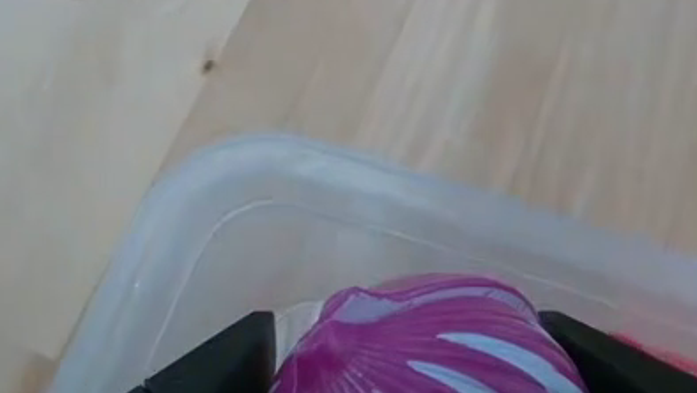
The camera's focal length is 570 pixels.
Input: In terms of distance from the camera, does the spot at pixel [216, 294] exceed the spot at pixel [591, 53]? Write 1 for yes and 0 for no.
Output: 0
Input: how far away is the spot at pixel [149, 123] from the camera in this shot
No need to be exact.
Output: Depth: 168 mm.
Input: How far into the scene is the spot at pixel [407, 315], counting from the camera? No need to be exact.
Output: Depth: 89 mm.
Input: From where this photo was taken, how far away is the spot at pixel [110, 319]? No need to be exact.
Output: That's 148 mm.
